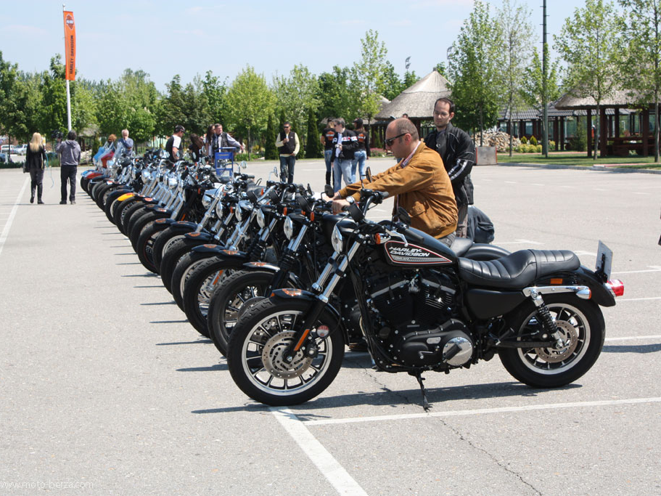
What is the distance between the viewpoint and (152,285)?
32.4 feet

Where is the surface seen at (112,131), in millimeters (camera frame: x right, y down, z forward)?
(-19084, -10179, 76304)

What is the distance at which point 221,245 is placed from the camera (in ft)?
24.8

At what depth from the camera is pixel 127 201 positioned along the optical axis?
1381cm

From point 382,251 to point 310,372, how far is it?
940mm

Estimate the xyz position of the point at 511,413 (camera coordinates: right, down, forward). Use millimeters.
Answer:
(1068, 974, 5141)

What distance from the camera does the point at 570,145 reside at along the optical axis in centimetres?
5536

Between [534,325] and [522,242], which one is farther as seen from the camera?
[522,242]

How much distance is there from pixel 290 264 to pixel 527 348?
1677mm

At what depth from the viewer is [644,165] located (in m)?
33.2

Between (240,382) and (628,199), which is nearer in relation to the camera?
(240,382)

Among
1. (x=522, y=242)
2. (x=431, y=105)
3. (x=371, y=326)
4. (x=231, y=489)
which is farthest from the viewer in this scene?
(x=431, y=105)

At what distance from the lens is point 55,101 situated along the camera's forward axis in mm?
64856

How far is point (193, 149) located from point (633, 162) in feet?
72.2

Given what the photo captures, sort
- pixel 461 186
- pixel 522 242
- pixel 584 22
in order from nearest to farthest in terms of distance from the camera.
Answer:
pixel 461 186 → pixel 522 242 → pixel 584 22

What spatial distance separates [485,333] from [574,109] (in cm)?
4313

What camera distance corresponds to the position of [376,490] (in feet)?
13.2

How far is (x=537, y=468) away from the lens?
4.27 metres

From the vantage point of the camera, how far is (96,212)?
19697 mm

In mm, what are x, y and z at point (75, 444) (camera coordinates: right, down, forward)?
(-1366, 1051, 4666)

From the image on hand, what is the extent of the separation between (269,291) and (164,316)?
8.11 feet

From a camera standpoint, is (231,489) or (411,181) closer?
(231,489)

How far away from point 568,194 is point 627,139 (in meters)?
23.8
